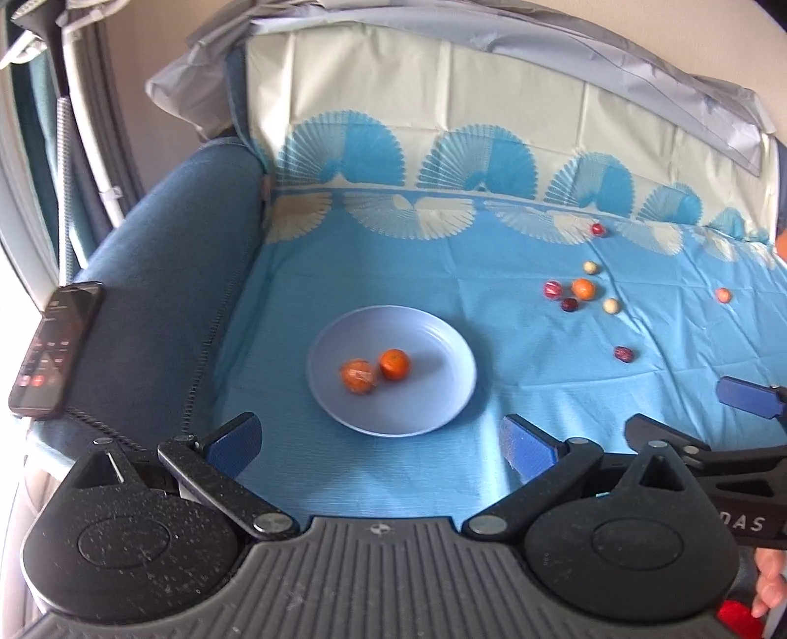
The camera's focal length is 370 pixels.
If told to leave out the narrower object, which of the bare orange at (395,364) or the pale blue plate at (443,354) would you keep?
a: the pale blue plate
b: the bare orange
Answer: a
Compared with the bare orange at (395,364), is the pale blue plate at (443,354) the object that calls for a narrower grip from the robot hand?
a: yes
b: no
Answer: b
